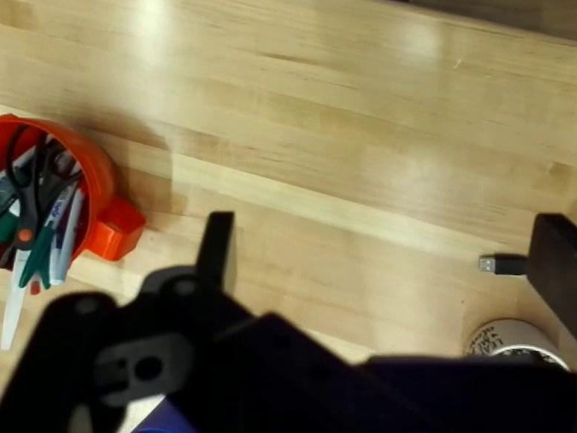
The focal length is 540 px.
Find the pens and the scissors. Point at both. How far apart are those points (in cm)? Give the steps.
Pens: pixel (67, 236), depth ≈ 45.9 cm
Scissors: pixel (25, 234), depth ≈ 45.9 cm
Offset across the image ≈ 3.6 cm
Depth offset = 45.9 − 45.9 = 0.0 cm
Distance = √(offset across the image² + depth offset²) = √(3.6² + 0.0²) = 3.6 cm
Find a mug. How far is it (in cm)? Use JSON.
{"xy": [99, 165], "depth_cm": 47.2}
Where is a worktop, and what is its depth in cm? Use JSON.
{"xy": [329, 129], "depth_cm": 47.9}
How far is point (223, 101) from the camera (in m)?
0.495
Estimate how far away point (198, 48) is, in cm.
49.2
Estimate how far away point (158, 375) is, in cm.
11.3
